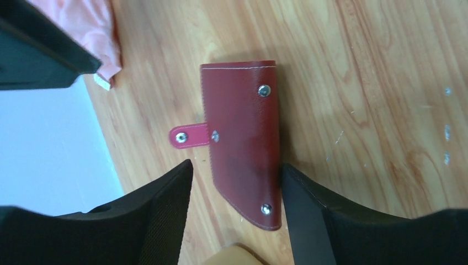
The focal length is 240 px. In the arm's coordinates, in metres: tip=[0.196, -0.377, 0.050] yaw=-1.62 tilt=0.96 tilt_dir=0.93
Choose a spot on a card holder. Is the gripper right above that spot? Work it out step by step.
Card holder: at (239, 131)
Going straight down, the gripper lands at: (245, 161)
Error right in the picture ≈ -0.008 m
Error up in the picture ≈ 0.018 m
Picture right, in the arm's axes = (cos(yaw), sin(yaw)) = (cos(-1.62), sin(-1.62)) = (-0.049, -0.999)
Picture up, in the arm's axes = (-sin(yaw), cos(yaw)) = (0.999, -0.049)
Move = error right × picture right + error up × picture up = -0.008 × (-0.049, -0.999) + 0.018 × (0.999, -0.049) = (0.018, 0.007) m
New position = tip + move = (0.196, -0.377) + (0.018, 0.007) = (0.214, -0.370) m
Length of the move = √(0.018² + 0.007²) = 0.019 m
Lined up (within 0.02 m)? 0.019 < 0.02, so yes
